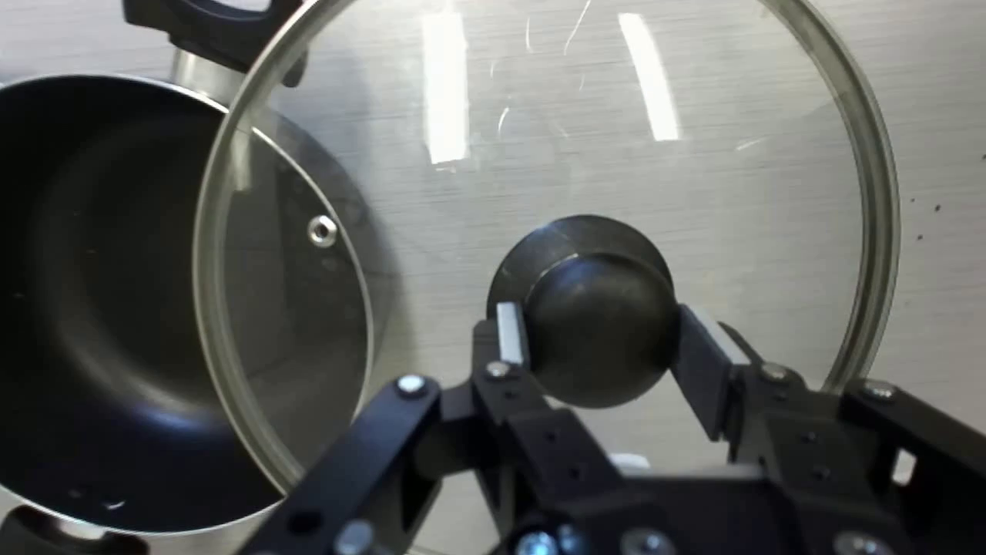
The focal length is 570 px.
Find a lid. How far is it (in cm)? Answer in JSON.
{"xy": [669, 116], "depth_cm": 35.2}
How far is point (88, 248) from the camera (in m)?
0.36
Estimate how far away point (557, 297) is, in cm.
15.5
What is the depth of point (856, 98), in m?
0.19
